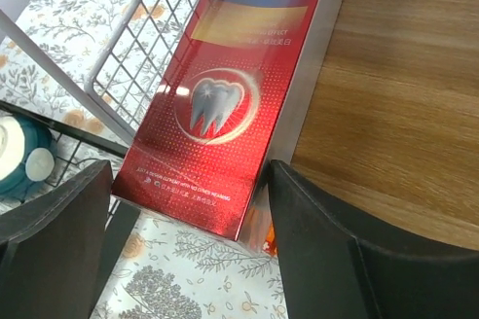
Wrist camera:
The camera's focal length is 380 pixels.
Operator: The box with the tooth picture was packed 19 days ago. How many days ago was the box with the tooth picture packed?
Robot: It was packed 19 days ago.
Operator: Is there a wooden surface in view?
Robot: Yes, there is a brown wooden surface on the right.
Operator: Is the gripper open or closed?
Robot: The gripper is open, with its two fingers spread apart around the end of a box.
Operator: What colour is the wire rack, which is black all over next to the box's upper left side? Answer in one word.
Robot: White
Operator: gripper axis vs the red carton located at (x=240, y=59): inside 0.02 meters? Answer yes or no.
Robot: no
